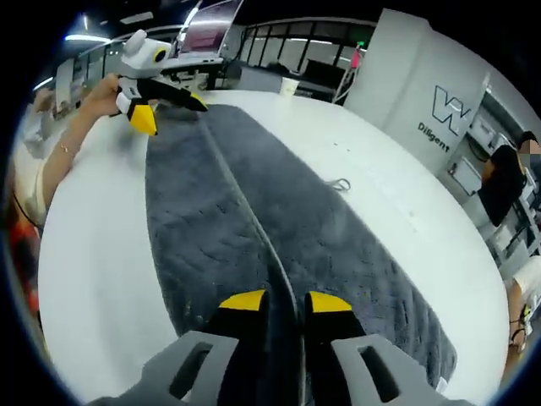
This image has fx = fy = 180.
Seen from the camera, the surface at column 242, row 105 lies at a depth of 0.438 m.
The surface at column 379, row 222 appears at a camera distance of 0.234 m.
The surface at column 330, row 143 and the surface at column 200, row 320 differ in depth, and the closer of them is the surface at column 200, row 320.
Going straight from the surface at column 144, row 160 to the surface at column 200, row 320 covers 0.226 m.
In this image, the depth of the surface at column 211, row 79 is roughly 0.526 m.
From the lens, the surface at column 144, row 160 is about 0.198 m away.
